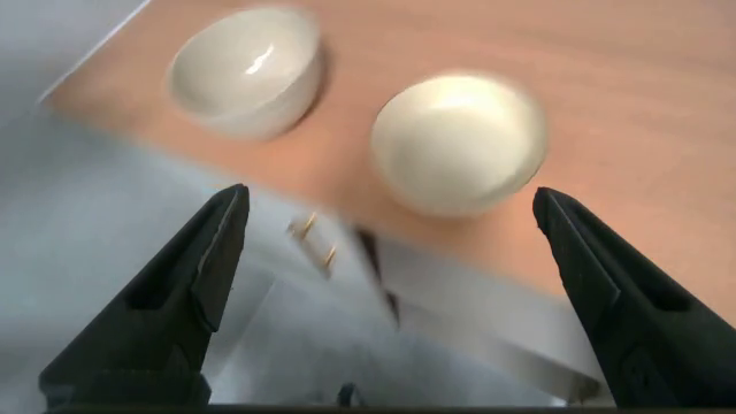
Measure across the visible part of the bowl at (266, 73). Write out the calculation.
True size: about 13.6 cm
Opposite edges: (168, 73), (321, 73)
Size in the image = 321 - 168 = 153 px
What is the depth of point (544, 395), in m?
0.85
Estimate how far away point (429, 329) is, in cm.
85.9
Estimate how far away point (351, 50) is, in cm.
41.7
